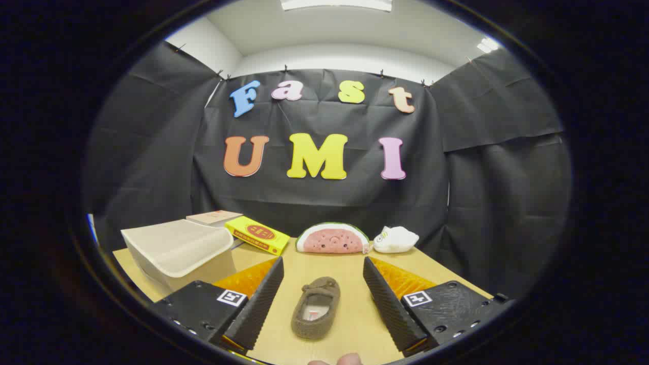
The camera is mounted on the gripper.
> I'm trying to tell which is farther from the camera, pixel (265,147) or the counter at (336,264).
Pixel (265,147).
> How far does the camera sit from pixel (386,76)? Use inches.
40.2 in.
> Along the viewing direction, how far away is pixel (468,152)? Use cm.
72.8 cm.
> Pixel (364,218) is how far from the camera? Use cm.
94.7 cm.
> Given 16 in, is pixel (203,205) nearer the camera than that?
No.
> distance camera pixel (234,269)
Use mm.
349 mm.
